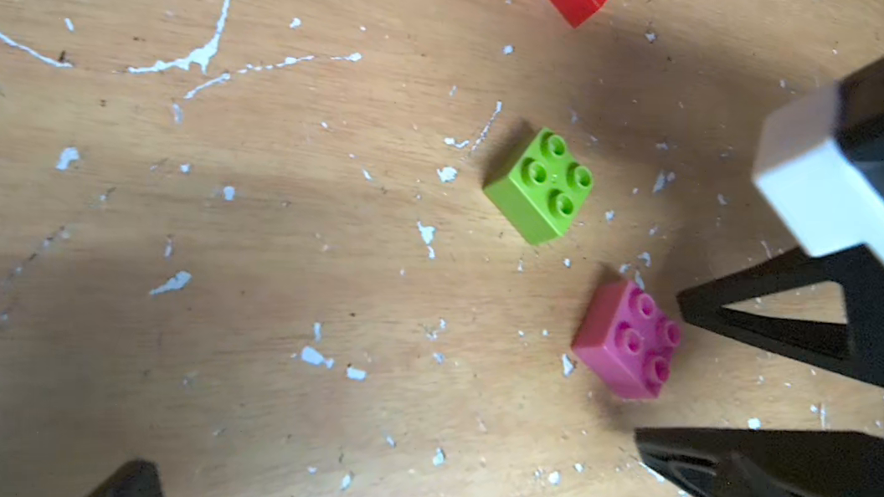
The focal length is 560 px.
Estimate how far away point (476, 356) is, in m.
0.211
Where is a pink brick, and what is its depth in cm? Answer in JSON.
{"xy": [630, 336], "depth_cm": 22.1}
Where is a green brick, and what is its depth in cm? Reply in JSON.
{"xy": [541, 190], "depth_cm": 22.5}
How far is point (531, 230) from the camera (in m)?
0.230
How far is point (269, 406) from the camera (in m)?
0.174
